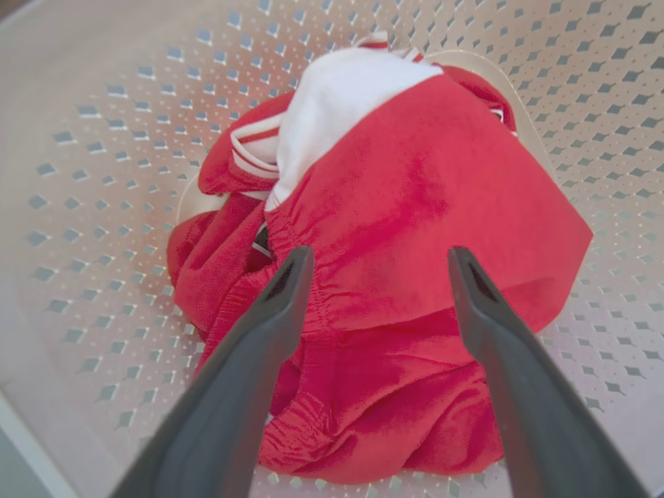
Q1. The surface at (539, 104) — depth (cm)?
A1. 18.2 centimeters

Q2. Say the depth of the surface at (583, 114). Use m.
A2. 0.160 meters

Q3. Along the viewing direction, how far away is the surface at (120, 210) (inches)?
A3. 7.1 inches

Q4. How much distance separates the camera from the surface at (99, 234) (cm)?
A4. 16.8 centimeters

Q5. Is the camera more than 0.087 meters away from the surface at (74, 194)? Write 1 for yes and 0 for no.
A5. 1

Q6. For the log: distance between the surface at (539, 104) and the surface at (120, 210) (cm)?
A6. 23.7 centimeters

